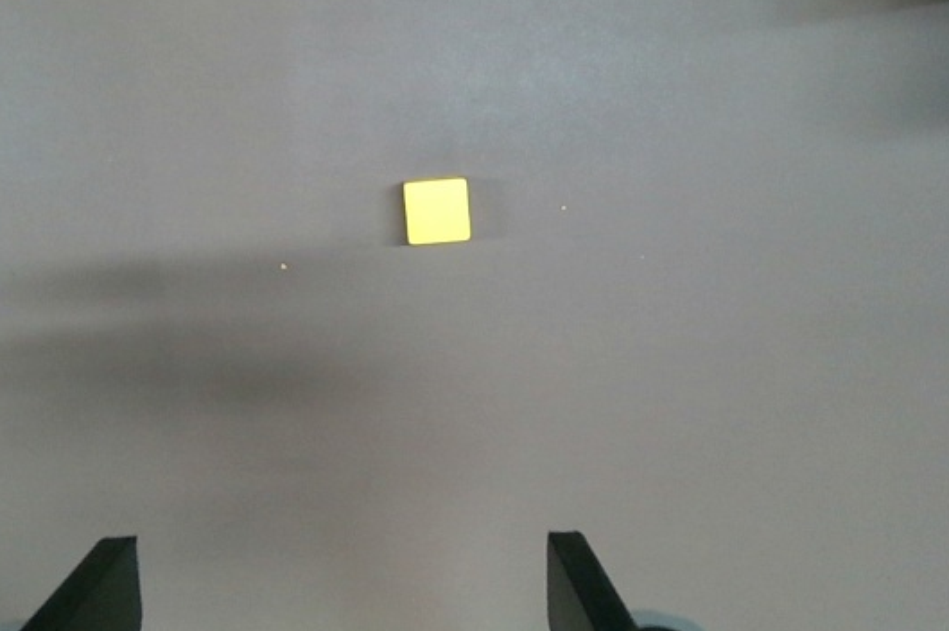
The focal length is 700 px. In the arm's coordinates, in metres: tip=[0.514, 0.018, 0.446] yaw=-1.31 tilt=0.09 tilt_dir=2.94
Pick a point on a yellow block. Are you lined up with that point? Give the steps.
Yellow block: at (435, 201)
Spot straight below the gripper: (392, 264)
Error right in the picture ≈ 0.036 m
Error up in the picture ≈ 0.057 m
Picture right, in the arm's axes = (cos(yaw), sin(yaw)) = (cos(-1.31), sin(-1.31)) = (0.258, -0.966)
Picture up, in the arm's axes = (-sin(yaw), cos(yaw)) = (0.966, 0.258)
Move = error right · picture right + error up · picture up = 0.036 · (0.258, -0.966) + 0.057 · (0.966, 0.258) = (0.064, -0.020) m
Goal = tip + move = (0.514, 0.018) + (0.064, -0.020) = (0.578, -0.002) m
Distance to move = √(0.064² + (-0.020)²) = 0.067 m
Lined up (within 0.02 m)? 0.067 ≥ 0.02, so no
